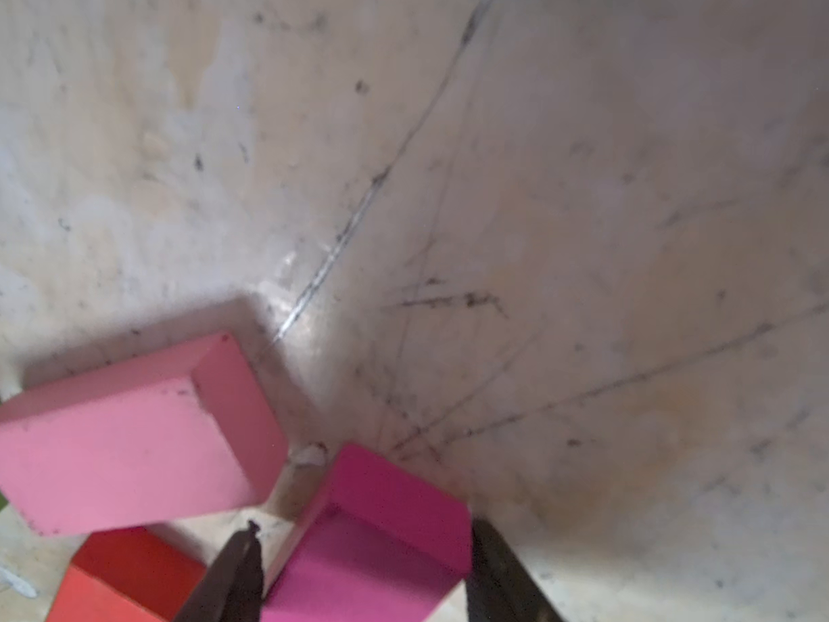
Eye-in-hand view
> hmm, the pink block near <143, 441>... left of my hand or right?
left
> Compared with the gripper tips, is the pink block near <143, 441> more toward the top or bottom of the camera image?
top
